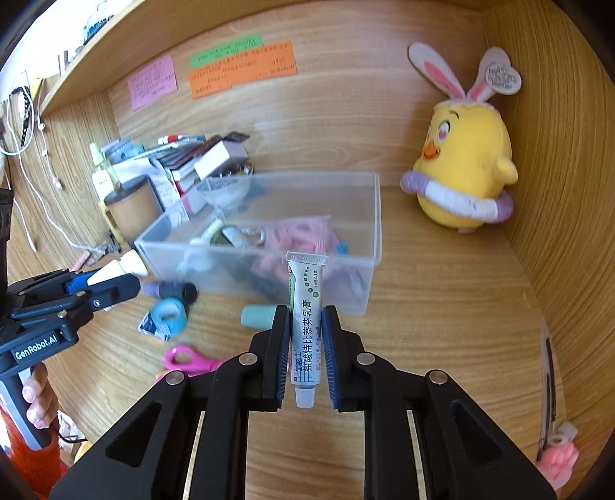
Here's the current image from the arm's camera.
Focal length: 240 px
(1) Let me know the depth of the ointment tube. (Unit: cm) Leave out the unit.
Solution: 11
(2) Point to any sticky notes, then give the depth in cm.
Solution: x=242, y=69, 30 centimeters
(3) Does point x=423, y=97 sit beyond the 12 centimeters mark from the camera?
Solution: Yes.
